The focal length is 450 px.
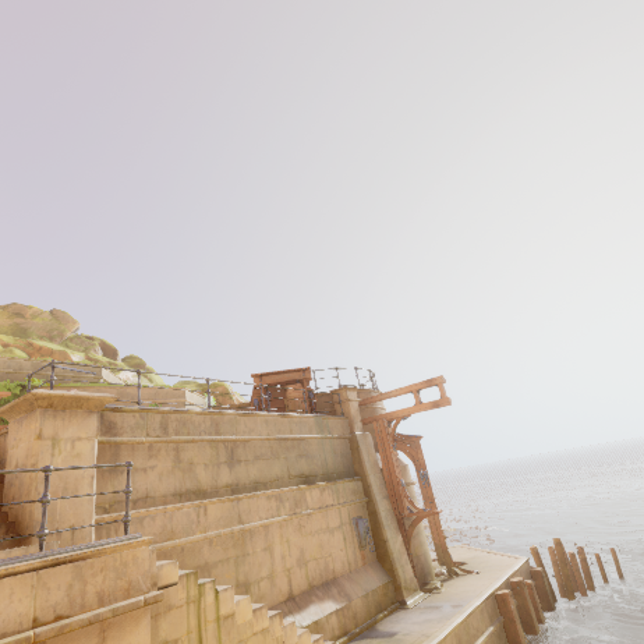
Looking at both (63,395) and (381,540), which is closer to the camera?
(63,395)

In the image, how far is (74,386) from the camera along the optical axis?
1622 cm

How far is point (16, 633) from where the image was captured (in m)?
4.85

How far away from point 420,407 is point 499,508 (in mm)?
57414

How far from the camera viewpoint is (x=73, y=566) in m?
5.49

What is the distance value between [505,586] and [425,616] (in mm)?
4066

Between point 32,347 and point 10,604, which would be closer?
point 10,604

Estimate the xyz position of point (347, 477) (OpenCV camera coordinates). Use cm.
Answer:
(80, 533, 1594)

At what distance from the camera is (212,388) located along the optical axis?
77.3 feet

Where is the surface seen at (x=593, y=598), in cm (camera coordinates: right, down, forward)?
(1037, 1066, 1894)

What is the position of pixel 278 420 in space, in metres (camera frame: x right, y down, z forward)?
(-1.42, 3.01, 13.91)

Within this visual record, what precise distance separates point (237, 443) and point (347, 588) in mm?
5315

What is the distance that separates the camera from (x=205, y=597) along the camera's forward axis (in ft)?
22.6

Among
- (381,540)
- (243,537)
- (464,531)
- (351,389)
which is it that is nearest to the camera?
(243,537)

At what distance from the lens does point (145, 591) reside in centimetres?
613

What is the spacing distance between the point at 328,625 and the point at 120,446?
23.4 feet

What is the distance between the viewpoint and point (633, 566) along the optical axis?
25.4 meters

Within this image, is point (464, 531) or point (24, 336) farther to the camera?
point (464, 531)

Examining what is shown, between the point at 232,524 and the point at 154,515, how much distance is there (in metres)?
2.22

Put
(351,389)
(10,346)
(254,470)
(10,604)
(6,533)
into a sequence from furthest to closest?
(10,346) → (351,389) → (254,470) → (6,533) → (10,604)

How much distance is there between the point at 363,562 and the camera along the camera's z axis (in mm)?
14740

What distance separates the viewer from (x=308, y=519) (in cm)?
1331

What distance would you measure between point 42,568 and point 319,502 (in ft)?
31.6
